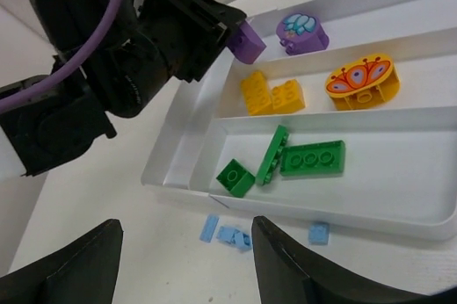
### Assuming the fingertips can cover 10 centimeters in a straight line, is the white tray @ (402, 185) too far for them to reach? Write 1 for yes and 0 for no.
1

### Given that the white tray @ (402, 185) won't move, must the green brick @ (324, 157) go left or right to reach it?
Right

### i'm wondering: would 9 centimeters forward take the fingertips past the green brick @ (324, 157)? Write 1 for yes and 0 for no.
0

